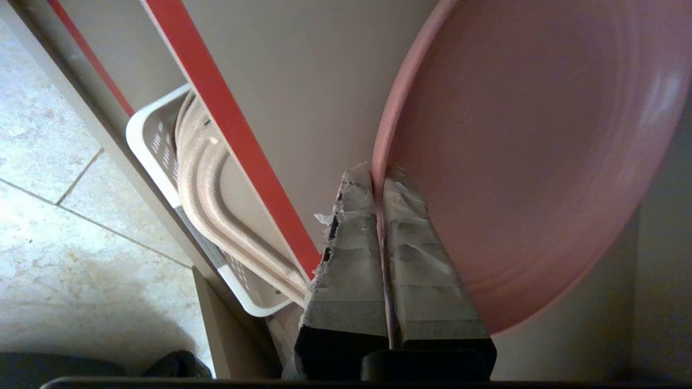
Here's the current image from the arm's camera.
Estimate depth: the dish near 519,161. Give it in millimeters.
193
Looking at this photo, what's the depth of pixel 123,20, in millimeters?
429
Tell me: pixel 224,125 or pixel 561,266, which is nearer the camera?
pixel 224,125
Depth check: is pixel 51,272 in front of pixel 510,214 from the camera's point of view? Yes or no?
no
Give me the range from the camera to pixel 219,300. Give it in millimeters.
523
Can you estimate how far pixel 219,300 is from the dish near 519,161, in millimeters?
468
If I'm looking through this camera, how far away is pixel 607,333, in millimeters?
352
